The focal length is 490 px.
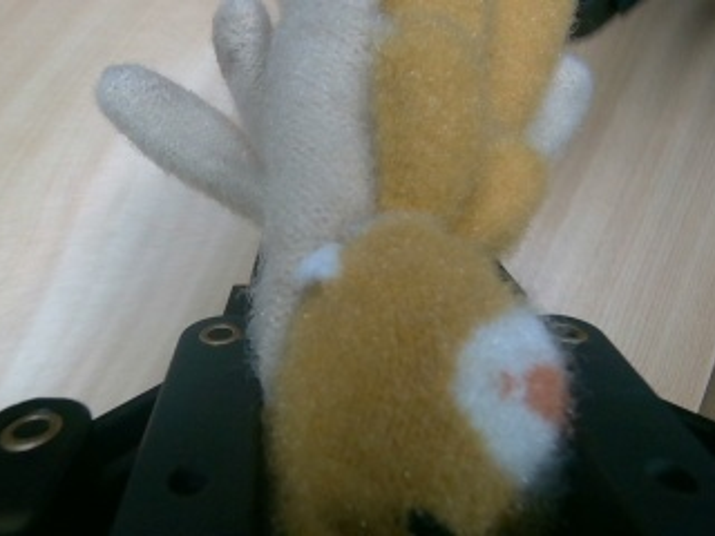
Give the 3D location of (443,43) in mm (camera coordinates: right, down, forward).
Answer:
(14, -36, 79)

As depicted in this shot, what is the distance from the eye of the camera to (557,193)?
21.5 centimetres

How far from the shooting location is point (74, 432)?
0.06 metres

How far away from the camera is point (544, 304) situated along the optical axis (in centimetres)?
20.2

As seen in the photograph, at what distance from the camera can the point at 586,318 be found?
203 millimetres

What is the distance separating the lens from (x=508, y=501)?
0.06 m

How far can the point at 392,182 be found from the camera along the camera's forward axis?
7.5cm

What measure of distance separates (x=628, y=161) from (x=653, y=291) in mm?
59

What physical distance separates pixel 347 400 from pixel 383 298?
1.4 cm

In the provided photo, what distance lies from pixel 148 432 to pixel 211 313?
0.12 m

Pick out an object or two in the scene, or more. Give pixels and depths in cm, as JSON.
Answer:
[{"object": "plush toy", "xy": [416, 278], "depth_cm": 6.5}]

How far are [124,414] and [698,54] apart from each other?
29.4cm

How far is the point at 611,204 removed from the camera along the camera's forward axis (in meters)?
0.22

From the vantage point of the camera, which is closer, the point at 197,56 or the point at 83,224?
the point at 83,224

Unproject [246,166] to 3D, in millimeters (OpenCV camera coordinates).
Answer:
(-22, -20, 96)

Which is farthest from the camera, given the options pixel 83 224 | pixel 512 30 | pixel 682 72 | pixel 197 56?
pixel 682 72

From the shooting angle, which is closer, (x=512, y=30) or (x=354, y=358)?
(x=354, y=358)

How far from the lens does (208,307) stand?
0.598 feet
